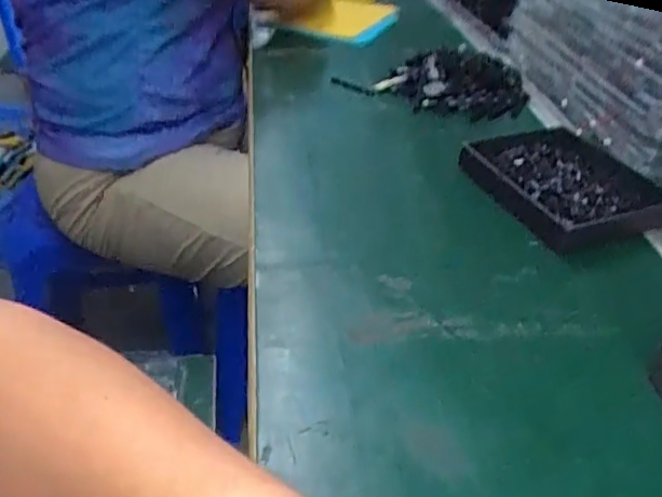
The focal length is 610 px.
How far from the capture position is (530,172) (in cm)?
52.7

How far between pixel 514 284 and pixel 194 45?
0.538m

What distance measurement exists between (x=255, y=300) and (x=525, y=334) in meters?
0.171

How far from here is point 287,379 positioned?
342 mm

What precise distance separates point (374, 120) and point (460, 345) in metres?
0.366

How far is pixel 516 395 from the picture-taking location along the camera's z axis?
338mm

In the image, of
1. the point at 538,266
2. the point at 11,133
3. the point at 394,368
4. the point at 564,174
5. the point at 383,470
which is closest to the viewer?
the point at 383,470

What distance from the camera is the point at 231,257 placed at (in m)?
0.774

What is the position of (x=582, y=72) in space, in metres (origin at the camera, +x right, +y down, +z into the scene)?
(0.247, -0.172, 0.603)

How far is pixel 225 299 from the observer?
87.2 centimetres

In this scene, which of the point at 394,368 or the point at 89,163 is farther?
the point at 89,163

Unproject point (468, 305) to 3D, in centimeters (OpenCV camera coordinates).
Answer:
(9.0, 3.7, 40.2)

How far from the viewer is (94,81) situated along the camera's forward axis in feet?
2.434

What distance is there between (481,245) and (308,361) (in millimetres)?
184

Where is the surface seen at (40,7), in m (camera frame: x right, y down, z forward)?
(-0.355, -0.295, 0.749)

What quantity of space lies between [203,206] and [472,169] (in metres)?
0.347

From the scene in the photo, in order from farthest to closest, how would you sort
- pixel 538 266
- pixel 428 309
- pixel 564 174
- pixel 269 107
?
pixel 269 107 → pixel 564 174 → pixel 538 266 → pixel 428 309

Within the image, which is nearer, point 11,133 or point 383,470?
point 383,470

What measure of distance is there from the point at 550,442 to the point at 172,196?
1.866 feet

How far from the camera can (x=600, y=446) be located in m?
0.312

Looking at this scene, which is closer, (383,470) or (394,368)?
(383,470)

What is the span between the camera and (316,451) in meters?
0.309

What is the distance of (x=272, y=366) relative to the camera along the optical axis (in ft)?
1.153
